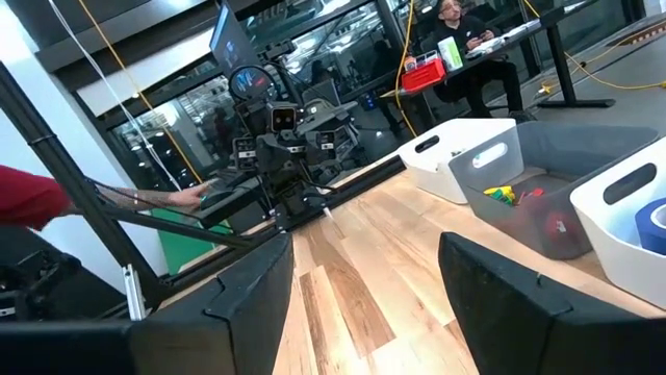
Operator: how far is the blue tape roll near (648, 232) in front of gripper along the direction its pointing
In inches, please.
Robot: Something like 5.0 in.
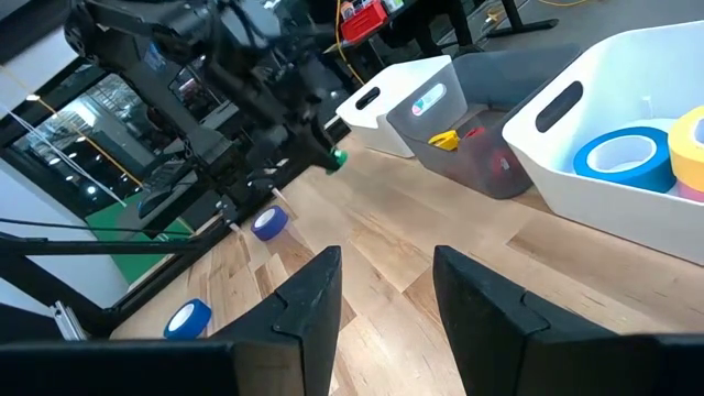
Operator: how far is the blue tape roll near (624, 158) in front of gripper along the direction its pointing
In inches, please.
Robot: Something like 6.3 in.
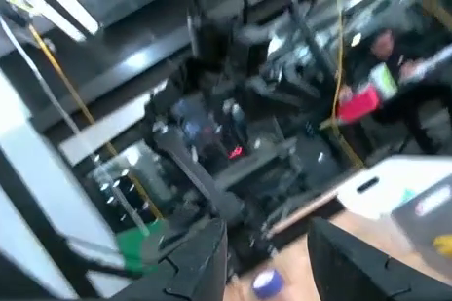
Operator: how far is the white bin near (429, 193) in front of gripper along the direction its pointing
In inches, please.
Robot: Something like 12.3 in.
